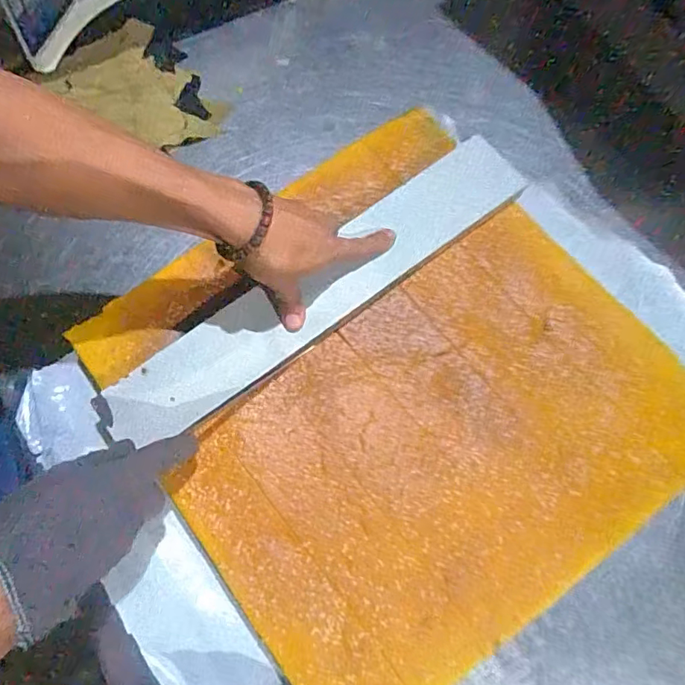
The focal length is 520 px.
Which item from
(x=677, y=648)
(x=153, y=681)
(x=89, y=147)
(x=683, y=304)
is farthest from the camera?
(x=683, y=304)

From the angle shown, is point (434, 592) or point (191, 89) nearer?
point (434, 592)

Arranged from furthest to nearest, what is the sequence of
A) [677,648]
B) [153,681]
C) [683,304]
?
[683,304] → [677,648] → [153,681]

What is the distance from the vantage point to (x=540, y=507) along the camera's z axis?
447mm

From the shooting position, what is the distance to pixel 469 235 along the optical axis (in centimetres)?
51.5

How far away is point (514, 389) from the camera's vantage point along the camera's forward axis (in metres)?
0.481

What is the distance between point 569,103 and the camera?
0.591 meters

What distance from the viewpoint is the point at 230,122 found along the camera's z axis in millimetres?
583

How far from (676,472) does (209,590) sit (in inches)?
15.97

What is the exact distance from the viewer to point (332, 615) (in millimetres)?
401

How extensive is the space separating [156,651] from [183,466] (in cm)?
15.7

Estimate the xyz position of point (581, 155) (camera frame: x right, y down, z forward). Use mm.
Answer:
(246, -195, 611)

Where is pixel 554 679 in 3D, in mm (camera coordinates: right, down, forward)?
(170, 278, 439)

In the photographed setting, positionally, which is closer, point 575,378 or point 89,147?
point 89,147

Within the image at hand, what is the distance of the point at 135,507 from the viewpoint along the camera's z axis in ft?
1.432

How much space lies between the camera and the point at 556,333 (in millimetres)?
501

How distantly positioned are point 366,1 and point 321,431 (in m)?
0.488

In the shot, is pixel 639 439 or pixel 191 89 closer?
pixel 639 439

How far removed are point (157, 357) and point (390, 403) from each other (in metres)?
0.210

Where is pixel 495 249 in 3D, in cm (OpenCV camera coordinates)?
(13.7, -8.5, 51.9)

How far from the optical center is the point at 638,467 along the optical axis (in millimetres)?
468

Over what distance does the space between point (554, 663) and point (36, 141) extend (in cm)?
54.6

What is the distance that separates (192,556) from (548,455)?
318 mm
